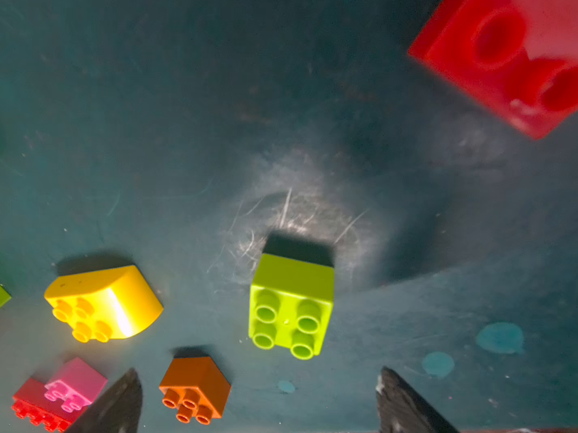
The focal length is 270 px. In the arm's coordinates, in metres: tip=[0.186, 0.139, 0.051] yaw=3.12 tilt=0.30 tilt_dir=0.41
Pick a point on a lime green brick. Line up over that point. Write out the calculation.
Lime green brick: pixel (291, 297)
Spot straight below the gripper: (267, 336)
Error right in the picture ≈ 0.008 m
Error up in the picture ≈ 0.020 m
Picture right, in the arm's axes = (cos(yaw), sin(yaw)) = (cos(3.12), sin(3.12)) = (-1.000, 0.022)
Picture up, in the arm's axes = (-sin(yaw), cos(yaw)) = (-0.022, -1.000)
Move = error right × picture right + error up × picture up = 0.008 × (-1.000, 0.022) + 0.020 × (-0.022, -1.000) = (-0.008, -0.020) m
New position = tip + move = (0.186, 0.139) + (-0.008, -0.020) = (0.178, 0.119) m
Distance to move = √((-0.008)² + (-0.020)²) = 0.022 m
Already lined up (within 0.02 m)? 0.022 ≥ 0.02, so no
